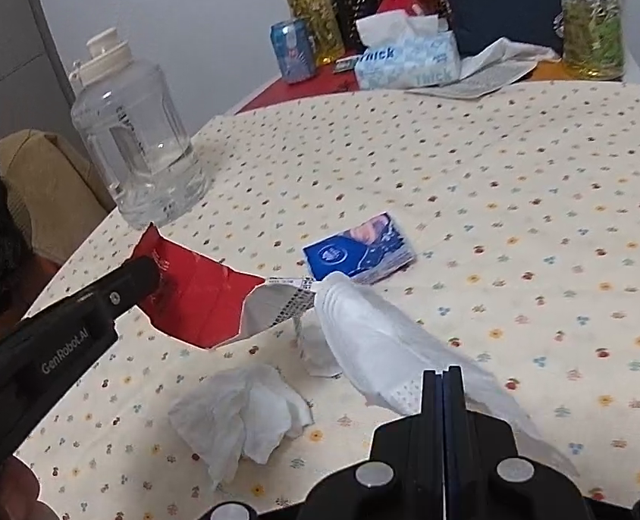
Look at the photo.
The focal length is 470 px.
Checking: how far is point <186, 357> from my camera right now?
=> 34.6 centimeters
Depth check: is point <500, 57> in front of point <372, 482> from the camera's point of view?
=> No
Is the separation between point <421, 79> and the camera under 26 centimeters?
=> No
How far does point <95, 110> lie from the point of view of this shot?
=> 44.6 centimeters
